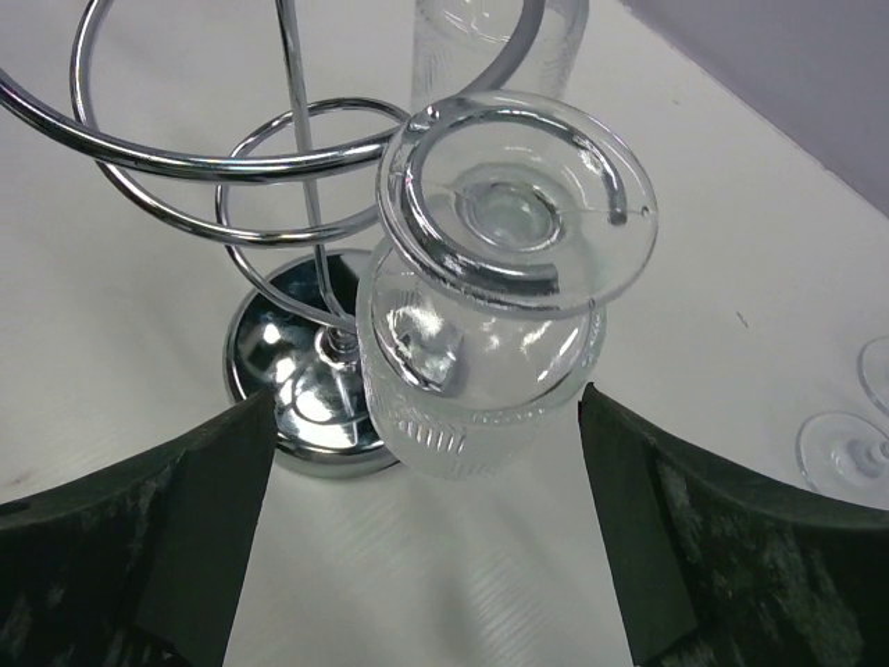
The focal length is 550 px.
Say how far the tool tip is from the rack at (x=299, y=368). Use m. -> 0.184 m
